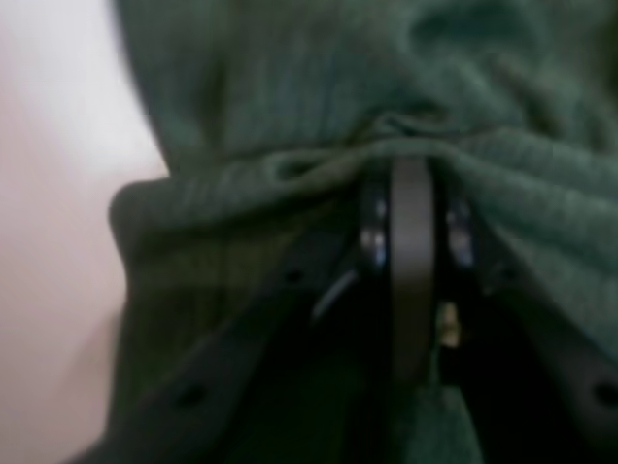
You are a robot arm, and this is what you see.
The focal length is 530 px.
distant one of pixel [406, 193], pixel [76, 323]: Pixel [76, 323]
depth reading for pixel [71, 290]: 0.138 meters
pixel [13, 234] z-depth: 0.141 meters
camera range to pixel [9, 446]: 0.138 meters
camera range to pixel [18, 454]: 0.139 meters
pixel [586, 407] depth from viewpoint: 0.057 meters
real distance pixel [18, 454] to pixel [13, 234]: 0.052 meters
